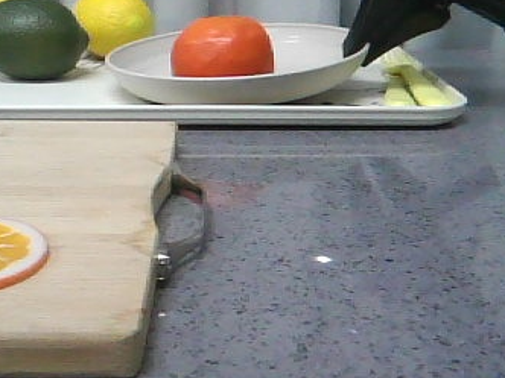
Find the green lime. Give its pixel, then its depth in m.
(14, 40), 0.572 m
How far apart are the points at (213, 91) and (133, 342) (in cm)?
28.3
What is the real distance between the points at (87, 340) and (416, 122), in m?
0.323
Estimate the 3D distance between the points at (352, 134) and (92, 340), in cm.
30.4
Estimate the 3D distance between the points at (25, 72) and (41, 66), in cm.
1.4
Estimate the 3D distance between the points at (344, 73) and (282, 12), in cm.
27.7
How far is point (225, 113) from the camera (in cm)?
48.1
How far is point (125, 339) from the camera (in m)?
0.228
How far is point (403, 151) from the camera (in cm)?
48.3
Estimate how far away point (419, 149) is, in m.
0.483
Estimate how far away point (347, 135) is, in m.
0.483
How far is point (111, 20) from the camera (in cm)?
64.3
